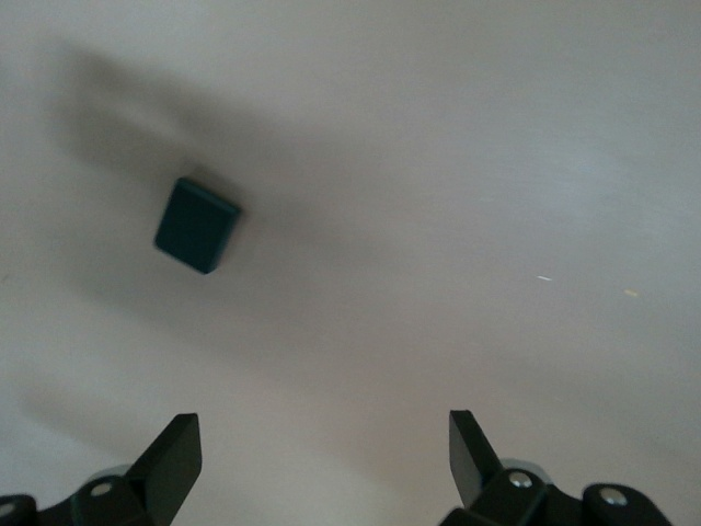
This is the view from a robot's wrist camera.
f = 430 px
Give me the direct distance from pixel (43, 407) to pixel (284, 173). (in cm) Answer: 47.2 centimeters.
Give me the direct distance from pixel (18, 408) to pixel (520, 472). (in cm) Answer: 70.1 centimeters.
Give me the direct distance from pixel (80, 503) to pixel (610, 123). (in cm) Answer: 43.3 centimeters.
Find the difference in distance from the camera, pixel (18, 408) versus pixel (610, 123). (in cm) Answer: 20.7 centimeters.
pixel (43, 407) vs pixel (520, 472), which is further away Answer: Pixel (43, 407).
Of pixel (284, 173) and pixel (80, 503), which is a longer way from the camera? Answer: Pixel (284, 173).
How far away does pixel (593, 103) sit from the point where this was shot? (in cm) Answer: 36.5 centimeters.
